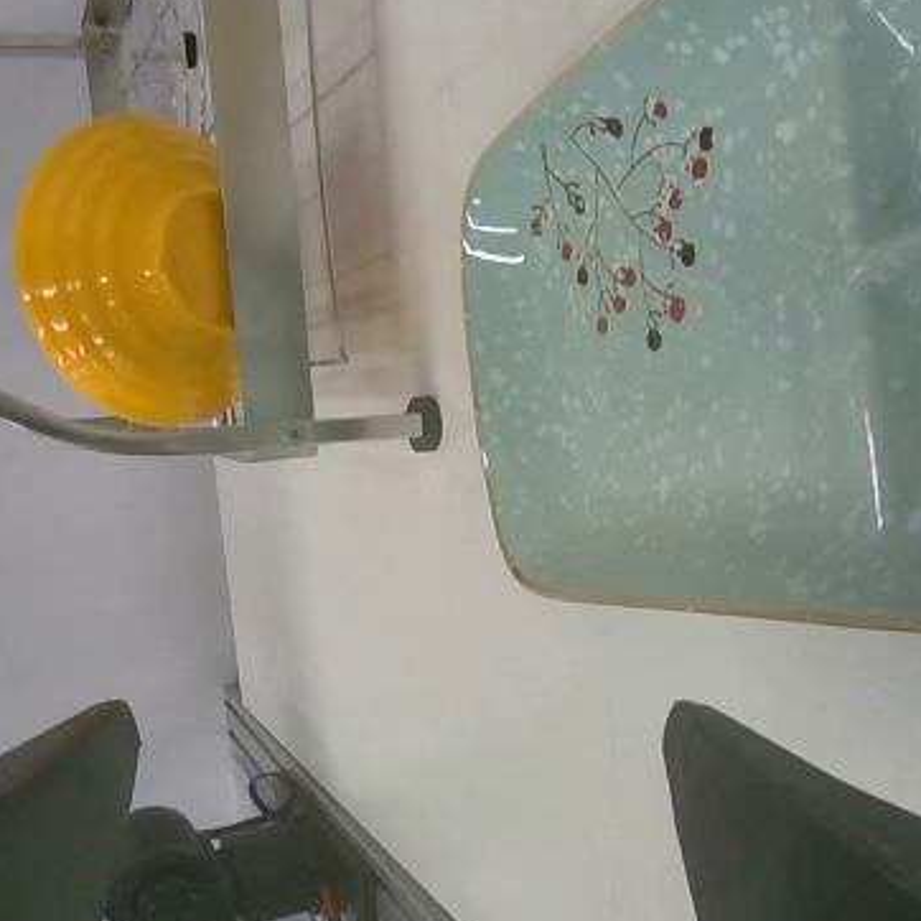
the depth move for the teal dish at [838, 270] to reach the yellow bowl at [120, 225], relative to the camera, is farther
Carrying the yellow bowl at [120, 225] to the teal dish at [838, 270] means a horizontal move to the right in the frame.
